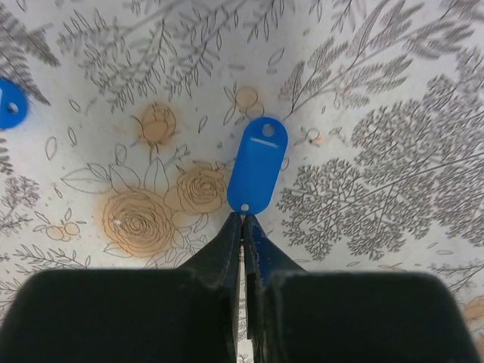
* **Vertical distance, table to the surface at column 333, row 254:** 0.0 centimeters
